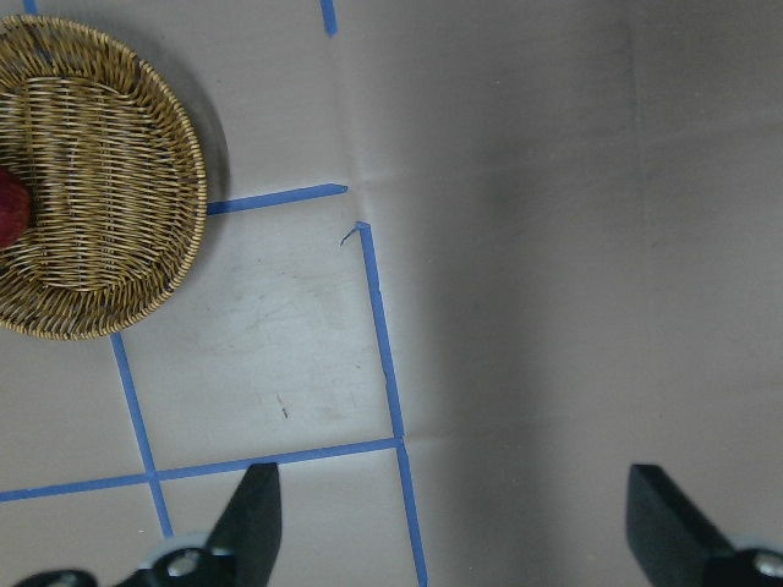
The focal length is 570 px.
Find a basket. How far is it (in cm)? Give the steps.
Position in the image: (99, 140)
Edge pixels: (103, 33), (103, 334)
Size in pixels = 334 - 33 = 301 px
Real size: about 23.3 cm
Distance from the camera = focal length * real size / size in pixels = 570 * 23.3 / 301 = 44.1 cm
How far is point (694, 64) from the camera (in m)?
0.456
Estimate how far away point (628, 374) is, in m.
0.517
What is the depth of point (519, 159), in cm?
47.4
